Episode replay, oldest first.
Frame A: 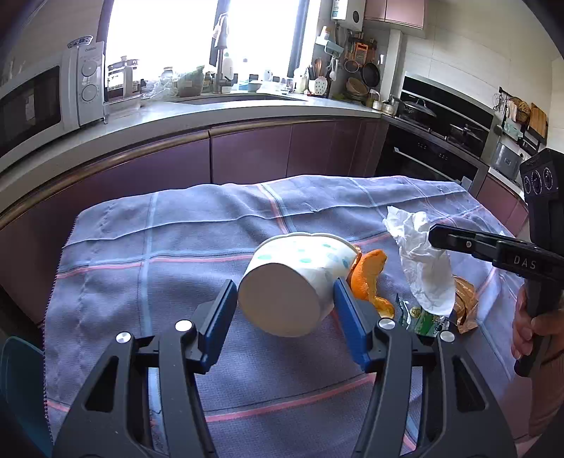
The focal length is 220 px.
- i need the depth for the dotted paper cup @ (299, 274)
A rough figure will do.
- 11 centimetres
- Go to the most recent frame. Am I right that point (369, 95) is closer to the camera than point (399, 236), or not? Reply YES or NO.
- NO
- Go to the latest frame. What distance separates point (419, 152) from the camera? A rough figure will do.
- 133 centimetres
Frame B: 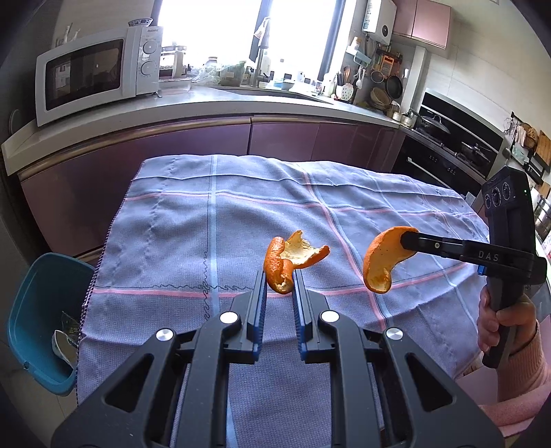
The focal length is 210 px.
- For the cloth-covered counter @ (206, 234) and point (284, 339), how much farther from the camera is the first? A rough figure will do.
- 7 centimetres
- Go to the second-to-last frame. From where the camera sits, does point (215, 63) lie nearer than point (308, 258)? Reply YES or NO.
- NO
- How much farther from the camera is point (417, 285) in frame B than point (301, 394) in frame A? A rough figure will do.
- 11 centimetres
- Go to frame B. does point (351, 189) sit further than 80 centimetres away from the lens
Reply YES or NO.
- NO
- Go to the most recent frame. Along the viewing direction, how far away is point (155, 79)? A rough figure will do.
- 48 centimetres
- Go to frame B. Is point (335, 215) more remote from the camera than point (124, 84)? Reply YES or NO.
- NO
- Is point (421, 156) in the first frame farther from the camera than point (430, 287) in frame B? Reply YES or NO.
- YES
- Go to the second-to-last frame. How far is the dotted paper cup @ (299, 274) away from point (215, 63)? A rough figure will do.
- 131 centimetres
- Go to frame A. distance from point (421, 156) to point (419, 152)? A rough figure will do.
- 4 centimetres
